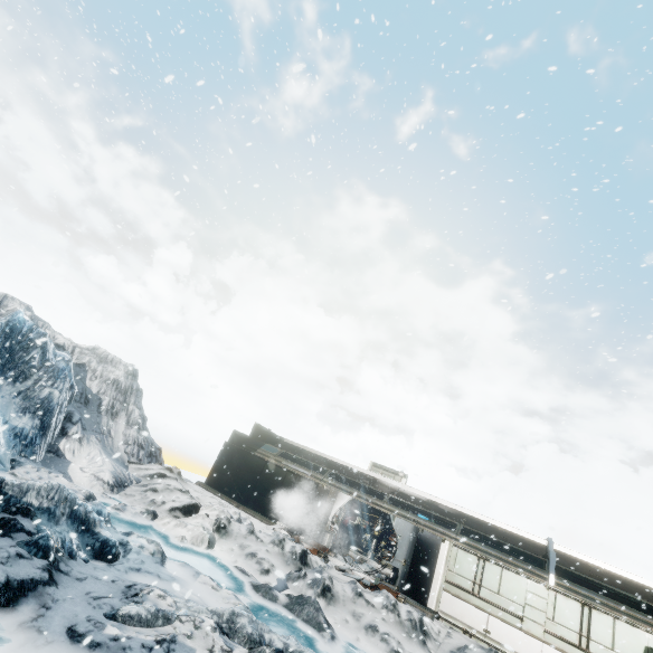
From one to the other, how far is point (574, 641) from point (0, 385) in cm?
2445

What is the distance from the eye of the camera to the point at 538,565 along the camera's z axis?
19758mm

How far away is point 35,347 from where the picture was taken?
17439mm

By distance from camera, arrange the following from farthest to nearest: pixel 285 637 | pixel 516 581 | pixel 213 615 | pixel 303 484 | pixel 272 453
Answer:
1. pixel 272 453
2. pixel 303 484
3. pixel 516 581
4. pixel 285 637
5. pixel 213 615

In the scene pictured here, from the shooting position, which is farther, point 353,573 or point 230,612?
point 353,573

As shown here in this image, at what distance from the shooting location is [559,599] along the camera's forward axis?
13988 millimetres

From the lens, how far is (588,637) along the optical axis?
43.4 feet

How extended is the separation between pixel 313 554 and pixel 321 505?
114 inches

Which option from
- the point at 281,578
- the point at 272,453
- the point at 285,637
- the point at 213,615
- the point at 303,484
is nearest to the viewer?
the point at 213,615

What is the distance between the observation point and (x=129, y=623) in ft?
21.2

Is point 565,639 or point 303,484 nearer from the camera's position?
point 565,639

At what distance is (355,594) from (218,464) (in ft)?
40.7

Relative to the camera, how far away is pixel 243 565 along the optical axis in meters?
13.2

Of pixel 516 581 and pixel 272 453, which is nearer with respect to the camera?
pixel 516 581

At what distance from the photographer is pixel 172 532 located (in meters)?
13.4

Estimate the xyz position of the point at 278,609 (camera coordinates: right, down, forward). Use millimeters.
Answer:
(-1482, 8713, 11067)

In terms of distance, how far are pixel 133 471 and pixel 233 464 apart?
5724mm

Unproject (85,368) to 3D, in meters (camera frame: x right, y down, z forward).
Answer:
(-14.31, 2.52, 20.89)

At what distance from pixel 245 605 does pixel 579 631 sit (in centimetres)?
1249

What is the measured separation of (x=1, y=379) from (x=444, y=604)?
68.8 feet

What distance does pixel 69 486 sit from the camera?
1248 cm

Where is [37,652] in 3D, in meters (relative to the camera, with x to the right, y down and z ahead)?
(-4.19, 4.73, 5.15)

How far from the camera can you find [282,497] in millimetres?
20034
